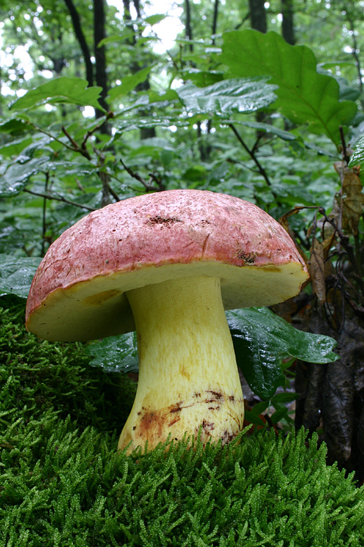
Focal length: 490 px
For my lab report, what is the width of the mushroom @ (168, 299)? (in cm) I'd estimate 11.5 cm.
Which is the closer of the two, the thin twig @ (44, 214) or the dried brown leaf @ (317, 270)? Going with the dried brown leaf.
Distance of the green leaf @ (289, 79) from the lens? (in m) The camera is 0.333 m from the green leaf @ (289, 79).
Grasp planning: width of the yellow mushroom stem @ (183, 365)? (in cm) About 4.1 cm, judging by the image.
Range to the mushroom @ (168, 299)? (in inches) The camera is 8.3 in from the mushroom @ (168, 299).
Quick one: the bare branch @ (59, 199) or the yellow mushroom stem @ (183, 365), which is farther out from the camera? That's the bare branch.
